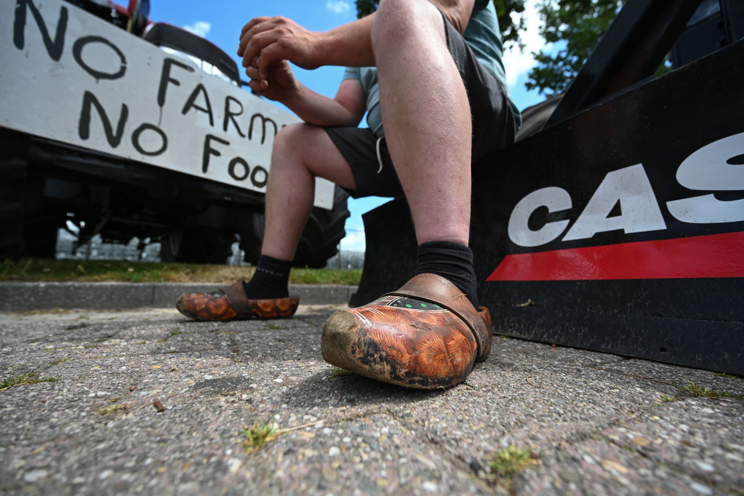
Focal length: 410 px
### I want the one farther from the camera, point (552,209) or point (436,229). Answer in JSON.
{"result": "point (552,209)"}

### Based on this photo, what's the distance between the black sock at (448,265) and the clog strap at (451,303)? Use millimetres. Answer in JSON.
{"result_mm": 66}

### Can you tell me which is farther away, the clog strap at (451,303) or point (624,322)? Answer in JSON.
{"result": "point (624,322)"}

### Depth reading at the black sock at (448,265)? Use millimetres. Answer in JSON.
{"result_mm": 593}

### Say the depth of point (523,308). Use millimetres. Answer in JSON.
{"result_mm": 826}

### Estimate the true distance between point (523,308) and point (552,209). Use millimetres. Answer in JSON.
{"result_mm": 204}

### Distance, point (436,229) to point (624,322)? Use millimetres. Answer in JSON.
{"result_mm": 360}

